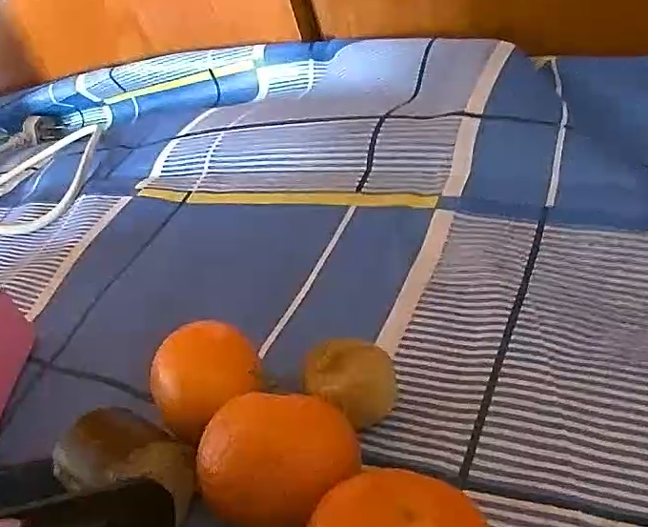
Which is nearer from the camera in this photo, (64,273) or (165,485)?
(165,485)

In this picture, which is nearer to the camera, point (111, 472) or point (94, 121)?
point (111, 472)

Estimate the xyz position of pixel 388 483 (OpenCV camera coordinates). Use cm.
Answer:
(1.3, 4.4, 11.1)

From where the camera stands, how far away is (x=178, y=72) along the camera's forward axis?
1.379 ft

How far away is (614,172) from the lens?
20.7 cm

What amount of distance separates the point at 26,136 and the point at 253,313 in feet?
1.351

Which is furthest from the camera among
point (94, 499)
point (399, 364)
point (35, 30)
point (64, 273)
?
point (35, 30)

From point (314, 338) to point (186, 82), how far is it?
0.978ft

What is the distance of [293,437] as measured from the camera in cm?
12.6

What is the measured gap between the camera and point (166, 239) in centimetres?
26.7

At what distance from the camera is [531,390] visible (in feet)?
0.496

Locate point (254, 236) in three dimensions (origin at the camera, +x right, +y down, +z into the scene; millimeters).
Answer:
(-29, -12, 247)

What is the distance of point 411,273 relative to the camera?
20.3 cm

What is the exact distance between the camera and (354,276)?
0.688 ft

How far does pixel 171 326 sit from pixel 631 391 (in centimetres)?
16.1

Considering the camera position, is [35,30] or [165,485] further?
[35,30]

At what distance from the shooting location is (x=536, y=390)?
0.151 metres

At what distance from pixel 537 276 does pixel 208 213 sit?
15.5 centimetres

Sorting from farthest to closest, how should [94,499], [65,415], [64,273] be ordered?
[64,273] > [65,415] > [94,499]

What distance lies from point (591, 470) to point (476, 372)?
4.5 centimetres

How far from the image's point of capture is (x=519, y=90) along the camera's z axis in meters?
0.250

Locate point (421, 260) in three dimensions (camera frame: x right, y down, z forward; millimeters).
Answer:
(34, -1, 206)

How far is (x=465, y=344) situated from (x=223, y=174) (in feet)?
0.544
